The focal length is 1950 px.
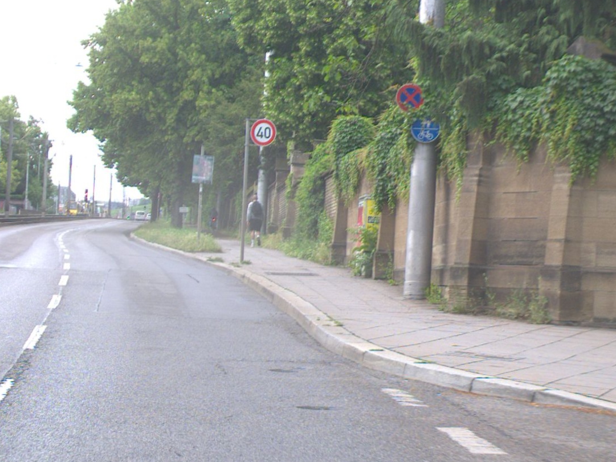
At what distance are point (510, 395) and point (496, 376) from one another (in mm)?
612

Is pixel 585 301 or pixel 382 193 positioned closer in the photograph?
pixel 585 301

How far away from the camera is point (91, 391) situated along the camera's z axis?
1498 centimetres

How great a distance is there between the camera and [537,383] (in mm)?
15953

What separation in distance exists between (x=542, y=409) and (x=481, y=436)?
90.8 inches

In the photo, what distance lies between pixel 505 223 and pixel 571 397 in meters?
10.3

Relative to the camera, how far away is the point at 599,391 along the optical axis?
1574 cm

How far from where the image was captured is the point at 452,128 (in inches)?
1098

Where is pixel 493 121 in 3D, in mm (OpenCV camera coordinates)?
(2378, -1397, 25042)

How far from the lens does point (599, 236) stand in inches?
931

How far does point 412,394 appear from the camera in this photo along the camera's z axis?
15836mm

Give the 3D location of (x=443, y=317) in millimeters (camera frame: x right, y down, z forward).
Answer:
(1632, 1030, 23513)

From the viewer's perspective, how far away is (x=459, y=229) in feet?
93.2

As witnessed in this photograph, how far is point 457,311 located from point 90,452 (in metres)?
14.4

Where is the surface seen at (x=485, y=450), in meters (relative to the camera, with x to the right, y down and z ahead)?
(1.09, 1.34, 12.00)

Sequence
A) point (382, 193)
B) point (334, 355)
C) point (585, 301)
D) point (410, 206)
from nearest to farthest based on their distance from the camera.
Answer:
point (334, 355) < point (585, 301) < point (410, 206) < point (382, 193)

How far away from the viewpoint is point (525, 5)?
26.8m

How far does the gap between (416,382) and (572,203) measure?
24.9ft

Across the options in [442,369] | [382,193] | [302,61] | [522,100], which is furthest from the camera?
[302,61]

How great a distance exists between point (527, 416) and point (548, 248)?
10351 millimetres

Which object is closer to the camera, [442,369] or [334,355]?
[442,369]

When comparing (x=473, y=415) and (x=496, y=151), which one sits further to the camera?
(x=496, y=151)

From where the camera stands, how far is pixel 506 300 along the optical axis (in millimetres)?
25185
